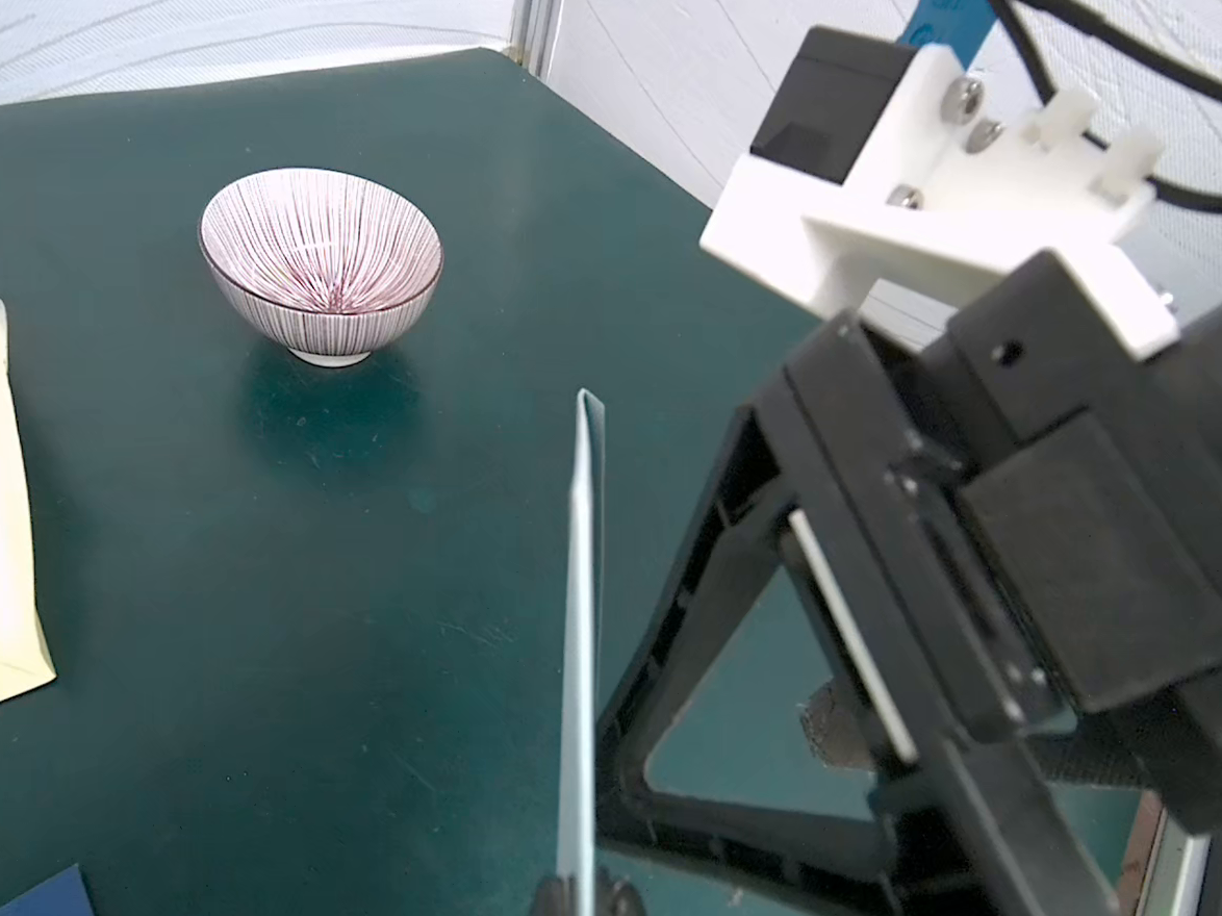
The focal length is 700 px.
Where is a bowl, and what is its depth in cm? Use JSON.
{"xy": [322, 252], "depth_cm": 38.2}
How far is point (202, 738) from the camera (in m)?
0.250
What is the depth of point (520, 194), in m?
0.524
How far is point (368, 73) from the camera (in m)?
0.575
